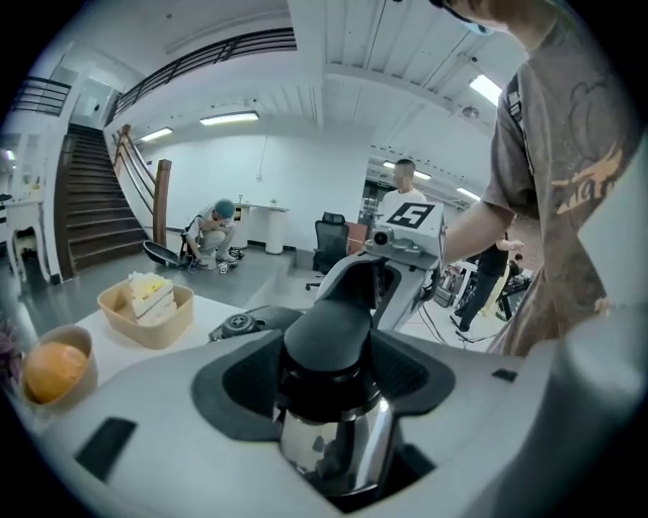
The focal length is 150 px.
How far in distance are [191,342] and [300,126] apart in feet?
11.18

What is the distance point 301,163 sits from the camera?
253.0 centimetres

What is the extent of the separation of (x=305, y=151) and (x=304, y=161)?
0.20 metres

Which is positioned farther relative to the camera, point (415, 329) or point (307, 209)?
point (307, 209)

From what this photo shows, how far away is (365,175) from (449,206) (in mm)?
4409

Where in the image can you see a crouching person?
[215, 236]

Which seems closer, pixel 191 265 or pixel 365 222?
pixel 191 265

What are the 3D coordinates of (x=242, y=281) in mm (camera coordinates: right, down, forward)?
(-819, 246, 1406)

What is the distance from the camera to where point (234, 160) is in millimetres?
2474

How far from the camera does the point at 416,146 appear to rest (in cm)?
246.1

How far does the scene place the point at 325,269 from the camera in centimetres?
201.6

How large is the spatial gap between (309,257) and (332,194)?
4.080 ft

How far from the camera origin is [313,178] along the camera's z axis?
2.60 m

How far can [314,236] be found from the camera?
9.383 ft

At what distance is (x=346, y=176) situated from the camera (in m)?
2.59

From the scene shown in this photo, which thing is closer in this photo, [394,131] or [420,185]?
[394,131]

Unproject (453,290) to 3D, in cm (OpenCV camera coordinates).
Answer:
(215.4, 56.6, 207.7)

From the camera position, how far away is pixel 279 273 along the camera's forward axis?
6.504 ft

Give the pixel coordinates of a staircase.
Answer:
[96, 207]
